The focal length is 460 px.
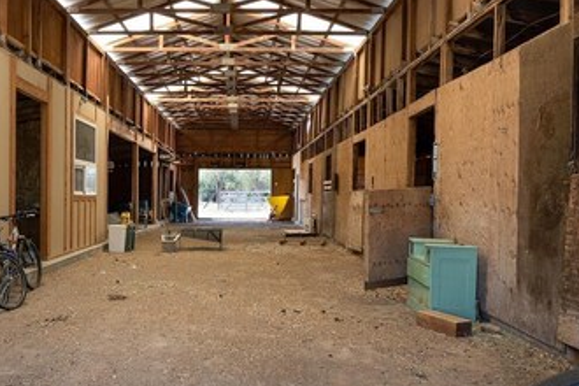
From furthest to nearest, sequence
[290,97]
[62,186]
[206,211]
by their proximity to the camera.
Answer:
[206,211]
[290,97]
[62,186]

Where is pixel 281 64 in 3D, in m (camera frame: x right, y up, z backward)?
(-0.34, 3.57, -12.87)

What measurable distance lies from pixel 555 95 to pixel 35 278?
5799mm

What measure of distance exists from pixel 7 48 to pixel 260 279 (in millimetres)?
4567

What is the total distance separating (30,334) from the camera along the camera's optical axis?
11.8 feet

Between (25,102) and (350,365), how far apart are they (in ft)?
20.6

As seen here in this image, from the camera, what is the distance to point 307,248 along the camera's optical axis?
1048 cm

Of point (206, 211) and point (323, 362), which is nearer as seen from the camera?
point (323, 362)

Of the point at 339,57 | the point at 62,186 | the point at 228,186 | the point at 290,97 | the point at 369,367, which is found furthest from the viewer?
the point at 228,186

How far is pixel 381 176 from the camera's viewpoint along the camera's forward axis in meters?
8.04

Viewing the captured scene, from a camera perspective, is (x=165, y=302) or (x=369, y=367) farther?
(x=165, y=302)

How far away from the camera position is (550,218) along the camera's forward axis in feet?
12.7

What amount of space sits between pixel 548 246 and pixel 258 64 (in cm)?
1024

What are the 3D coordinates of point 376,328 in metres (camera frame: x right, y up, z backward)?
(0.73, -1.23, -4.28)

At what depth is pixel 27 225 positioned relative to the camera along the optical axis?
6974mm

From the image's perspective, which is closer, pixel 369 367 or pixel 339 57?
pixel 369 367

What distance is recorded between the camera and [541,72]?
3.99 metres

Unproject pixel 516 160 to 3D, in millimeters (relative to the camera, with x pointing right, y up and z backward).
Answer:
(1874, 272, -4260)

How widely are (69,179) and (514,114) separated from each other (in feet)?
21.2

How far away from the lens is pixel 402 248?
19.6ft

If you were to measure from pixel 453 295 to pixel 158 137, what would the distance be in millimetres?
14406

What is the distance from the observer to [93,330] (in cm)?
378

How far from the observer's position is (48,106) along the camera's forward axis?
6637 mm
